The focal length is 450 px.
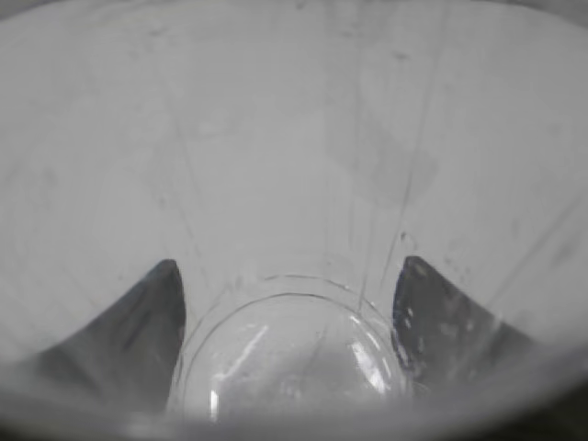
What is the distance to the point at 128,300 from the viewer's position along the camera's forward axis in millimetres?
94

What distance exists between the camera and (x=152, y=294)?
100mm
